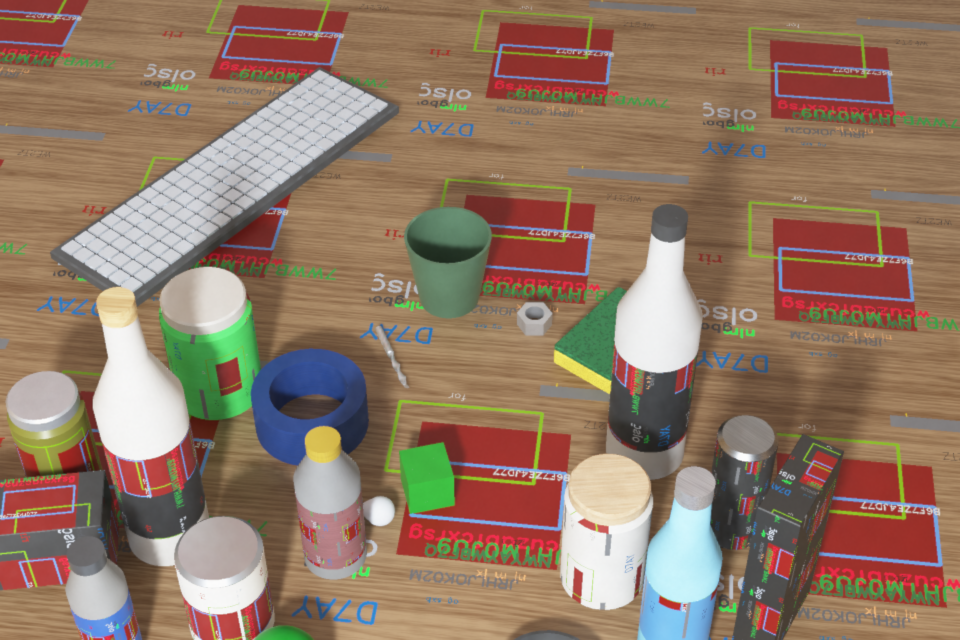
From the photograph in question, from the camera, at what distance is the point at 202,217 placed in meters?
1.75

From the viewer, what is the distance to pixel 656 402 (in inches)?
56.05

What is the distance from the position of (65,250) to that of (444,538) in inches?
22.21

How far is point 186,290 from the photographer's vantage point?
58.81 inches

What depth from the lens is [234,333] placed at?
1.48m

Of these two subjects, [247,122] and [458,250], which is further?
[247,122]

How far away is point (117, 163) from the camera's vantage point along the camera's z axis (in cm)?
184.2

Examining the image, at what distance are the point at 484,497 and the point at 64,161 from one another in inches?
27.70

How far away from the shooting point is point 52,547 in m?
1.38

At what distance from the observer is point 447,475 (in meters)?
1.45

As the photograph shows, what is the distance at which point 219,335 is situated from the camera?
1475 mm

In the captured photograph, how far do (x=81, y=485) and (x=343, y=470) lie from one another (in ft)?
0.80

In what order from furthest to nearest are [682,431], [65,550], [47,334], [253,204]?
1. [253,204]
2. [47,334]
3. [682,431]
4. [65,550]

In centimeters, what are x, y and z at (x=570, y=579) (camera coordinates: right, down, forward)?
(8.0, 22.8, 138.4)

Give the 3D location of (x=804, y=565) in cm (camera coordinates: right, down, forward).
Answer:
(27.2, 20.6, 131.7)

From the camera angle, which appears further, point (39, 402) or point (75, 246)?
point (75, 246)

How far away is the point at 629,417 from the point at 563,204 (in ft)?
1.33
